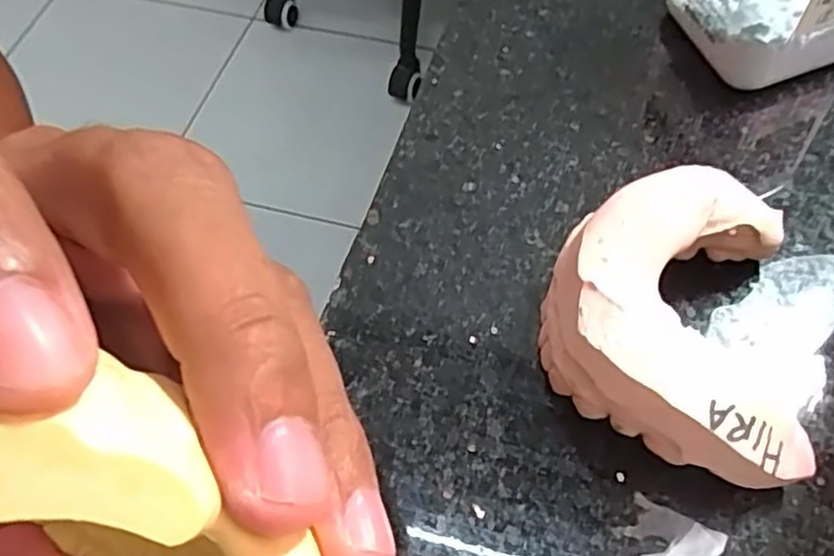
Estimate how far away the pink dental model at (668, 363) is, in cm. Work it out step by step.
Edge pixels: (680, 166), (680, 467)
Real size: about 5.7 cm
Size in the image = 467 - 166 = 301 px
Focal length: about 710 px
Distance from the camera = focal length * real size / size in the image = 710 * 5.7 / 301 = 13.4 cm
